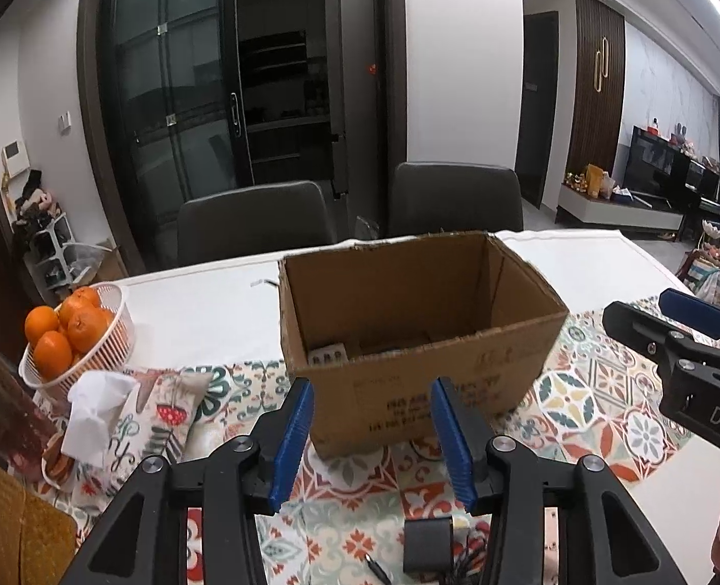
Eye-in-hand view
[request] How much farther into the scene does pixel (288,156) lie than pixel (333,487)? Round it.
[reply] 2.7m
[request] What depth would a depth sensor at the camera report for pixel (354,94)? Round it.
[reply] 1.3m
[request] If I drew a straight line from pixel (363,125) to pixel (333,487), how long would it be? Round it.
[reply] 1.5m
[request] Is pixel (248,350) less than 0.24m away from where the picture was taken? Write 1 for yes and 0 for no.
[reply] 0
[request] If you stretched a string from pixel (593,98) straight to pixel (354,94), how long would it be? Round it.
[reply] 2.2m
